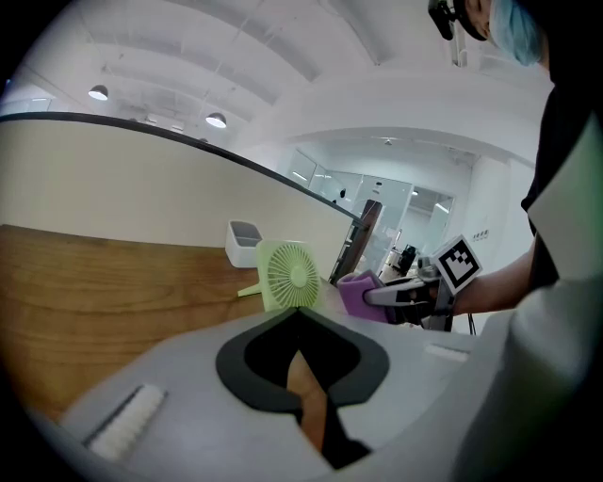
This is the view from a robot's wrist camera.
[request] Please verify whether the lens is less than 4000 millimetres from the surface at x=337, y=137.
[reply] yes
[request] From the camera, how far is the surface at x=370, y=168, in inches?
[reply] It's roughly 123.9 inches from the lens.
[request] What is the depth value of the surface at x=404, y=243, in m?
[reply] 3.568 metres.
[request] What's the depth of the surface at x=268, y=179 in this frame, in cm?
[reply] 42.6 centimetres from the camera.
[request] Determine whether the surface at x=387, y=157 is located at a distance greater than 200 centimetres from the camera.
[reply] yes
